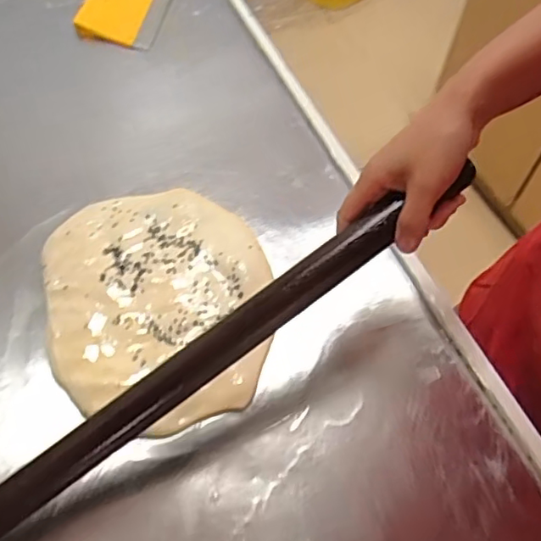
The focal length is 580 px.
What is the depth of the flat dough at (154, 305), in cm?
58.2
